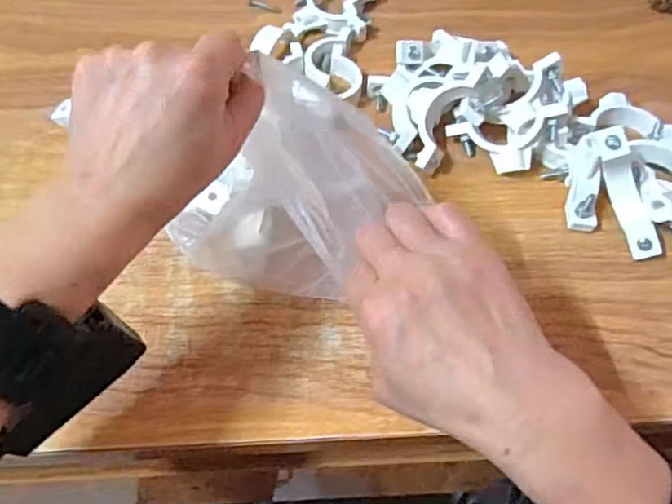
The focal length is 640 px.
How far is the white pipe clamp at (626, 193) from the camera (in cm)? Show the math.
Opposite edges: (604, 128), (648, 260)
Real span: about 9.4 cm
Span in pixels = sqrt((648 - 604)^2 + (260 - 128)^2) = 139 px
Depth = focal length * real span / span in pixels = 640 * 9.4 / 139 = 43.3 cm
